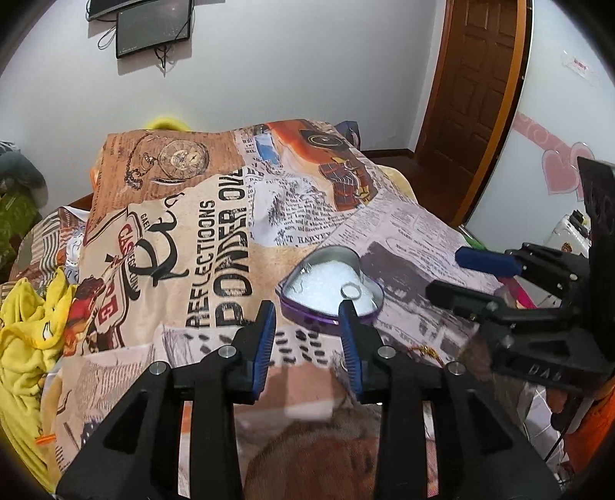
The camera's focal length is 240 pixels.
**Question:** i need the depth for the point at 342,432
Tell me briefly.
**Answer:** It's about 13.9 centimetres away.

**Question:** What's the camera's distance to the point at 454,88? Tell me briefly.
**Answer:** Depth: 131.8 centimetres.

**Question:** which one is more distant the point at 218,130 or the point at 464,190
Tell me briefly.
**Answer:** Probably the point at 464,190.

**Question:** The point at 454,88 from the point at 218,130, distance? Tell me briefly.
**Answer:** The distance is about 183.4 centimetres.

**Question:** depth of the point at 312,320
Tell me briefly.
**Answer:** Depth: 21.5 centimetres.

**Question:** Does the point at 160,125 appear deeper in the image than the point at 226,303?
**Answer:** yes

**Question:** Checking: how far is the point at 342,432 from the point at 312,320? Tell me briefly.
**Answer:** roughly 10.7 centimetres

